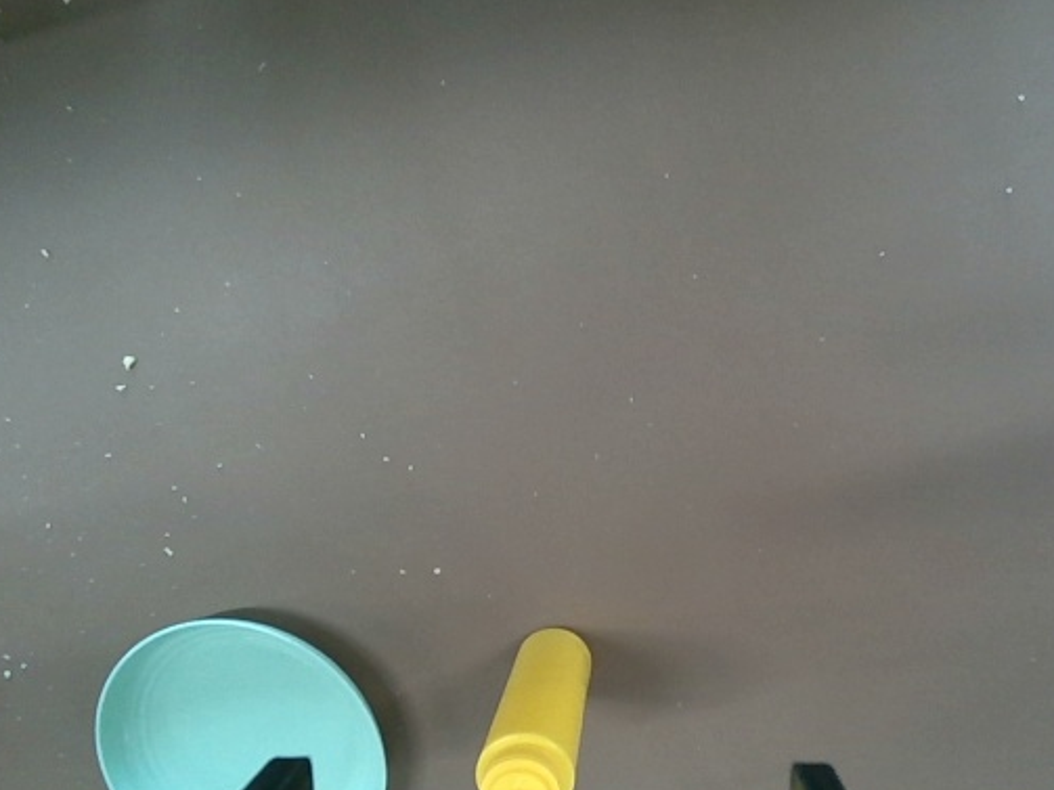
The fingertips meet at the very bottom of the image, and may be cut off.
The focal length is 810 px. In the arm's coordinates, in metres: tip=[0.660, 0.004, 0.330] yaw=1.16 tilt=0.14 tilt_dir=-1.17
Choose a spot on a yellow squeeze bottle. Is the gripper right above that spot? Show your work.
Yellow squeeze bottle: at (527, 763)
Going straight down, the gripper lands at: (641, 466)
Gap right in the image ≈ -0.048 m
Gap up in the image ≈ -0.116 m
Image right, in the arm's axes = (cos(yaw), sin(yaw)) = (cos(1.16), sin(1.16)) = (0.399, 0.917)
Image up, in the arm's axes = (-sin(yaw), cos(yaw)) = (-0.917, 0.399)
Move = gap right × image right + gap up × image up = -0.048 × (0.399, 0.917) + (-0.116) × (-0.917, 0.399) = (0.087, -0.090) m
Target = tip + move = (0.660, 0.004) + (0.087, -0.090) = (0.747, -0.086) m
Length of the move = √(0.087² + (-0.090)²) = 0.125 m
Lined up (within 0.02 m)? 0.125 ≥ 0.02, so no
